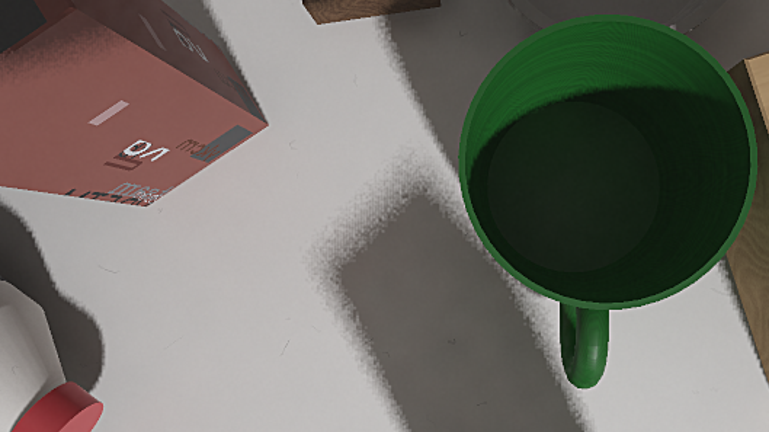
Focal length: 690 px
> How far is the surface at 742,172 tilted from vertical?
1 degree
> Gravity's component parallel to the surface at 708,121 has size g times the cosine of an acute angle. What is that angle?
2 degrees
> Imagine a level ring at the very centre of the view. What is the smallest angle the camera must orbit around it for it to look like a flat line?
81 degrees
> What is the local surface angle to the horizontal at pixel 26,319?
88 degrees
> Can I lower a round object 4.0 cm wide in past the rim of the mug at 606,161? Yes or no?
yes
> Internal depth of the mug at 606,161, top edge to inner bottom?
7.3 cm
